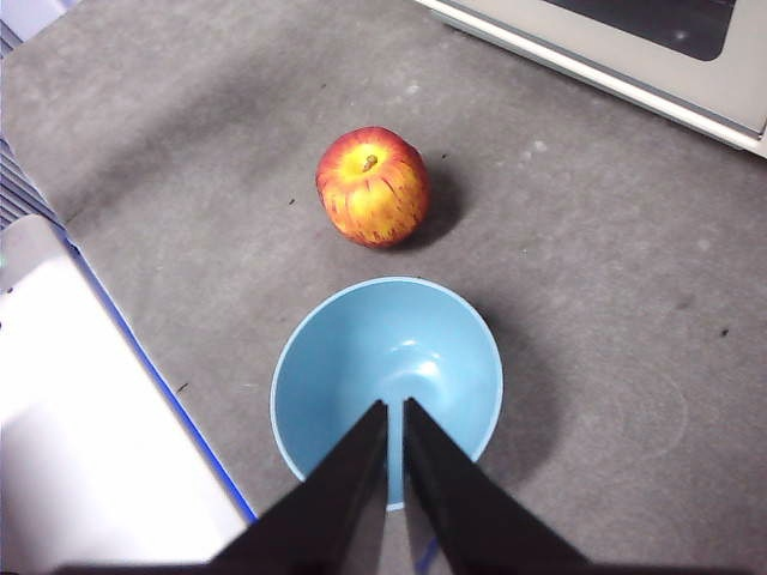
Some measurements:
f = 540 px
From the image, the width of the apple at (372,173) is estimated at 0.067 m.
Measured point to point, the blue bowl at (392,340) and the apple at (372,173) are 0.104 m apart.
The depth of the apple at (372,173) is 0.332 m.
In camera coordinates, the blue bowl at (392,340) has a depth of 0.330 m.
